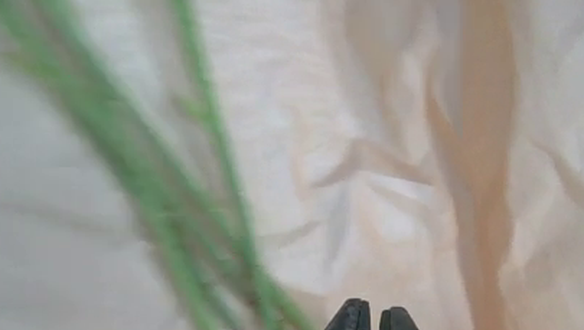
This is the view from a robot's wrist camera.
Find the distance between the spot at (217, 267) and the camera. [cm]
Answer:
Roughly 22.8 cm from the viewpoint.
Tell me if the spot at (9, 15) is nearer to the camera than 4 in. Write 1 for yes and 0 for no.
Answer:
0
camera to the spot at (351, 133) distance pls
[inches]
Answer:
Estimated at 10.0 in.
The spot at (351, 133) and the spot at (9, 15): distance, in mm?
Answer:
~122 mm
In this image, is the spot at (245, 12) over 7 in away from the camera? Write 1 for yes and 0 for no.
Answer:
1
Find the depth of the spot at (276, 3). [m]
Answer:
The depth is 0.237 m.
